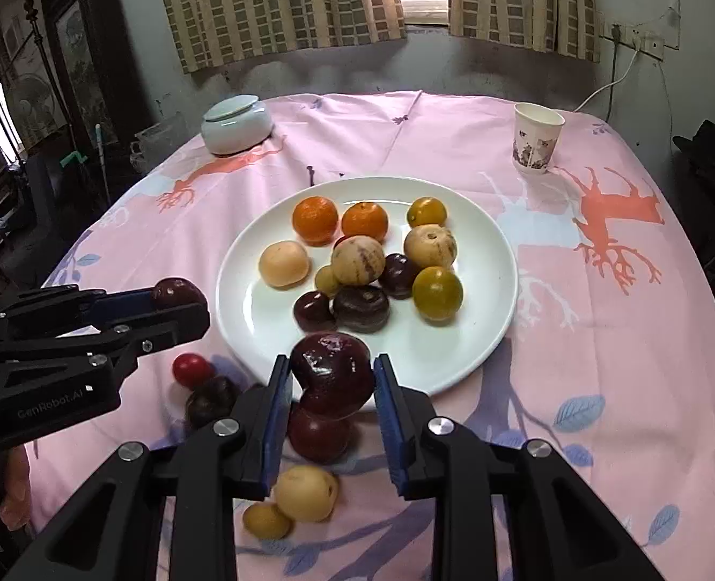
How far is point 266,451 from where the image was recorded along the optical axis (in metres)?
0.072

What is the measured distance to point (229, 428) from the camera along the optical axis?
7.4 cm

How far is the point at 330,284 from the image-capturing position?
26.9cm

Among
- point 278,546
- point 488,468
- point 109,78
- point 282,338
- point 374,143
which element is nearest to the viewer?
point 488,468

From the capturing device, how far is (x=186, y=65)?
1.006 metres

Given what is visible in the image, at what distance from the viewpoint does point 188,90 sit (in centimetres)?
118.7

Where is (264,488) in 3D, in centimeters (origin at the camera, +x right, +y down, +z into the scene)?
(-2.0, 4.5, 6.3)

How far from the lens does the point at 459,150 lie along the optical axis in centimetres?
44.0

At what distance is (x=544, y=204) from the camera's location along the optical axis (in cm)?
33.4

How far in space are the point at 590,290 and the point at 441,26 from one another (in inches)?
39.46

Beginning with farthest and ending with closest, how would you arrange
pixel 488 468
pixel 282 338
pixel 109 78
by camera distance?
pixel 109 78 > pixel 282 338 > pixel 488 468

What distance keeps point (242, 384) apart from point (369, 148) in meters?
0.388

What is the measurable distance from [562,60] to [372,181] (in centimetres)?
97.4

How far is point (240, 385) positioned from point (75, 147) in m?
2.029

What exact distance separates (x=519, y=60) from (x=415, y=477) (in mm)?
1185

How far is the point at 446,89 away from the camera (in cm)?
96.1

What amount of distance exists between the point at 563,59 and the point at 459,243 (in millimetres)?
994

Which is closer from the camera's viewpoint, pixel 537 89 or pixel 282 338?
pixel 282 338

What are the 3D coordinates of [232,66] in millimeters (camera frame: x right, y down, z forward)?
(-503, -928, 1064)

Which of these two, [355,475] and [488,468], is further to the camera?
[355,475]

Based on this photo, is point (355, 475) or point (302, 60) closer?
point (355, 475)

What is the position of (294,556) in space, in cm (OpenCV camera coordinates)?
(-3.6, 16.9, 15.5)

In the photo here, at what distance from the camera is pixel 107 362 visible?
85 millimetres
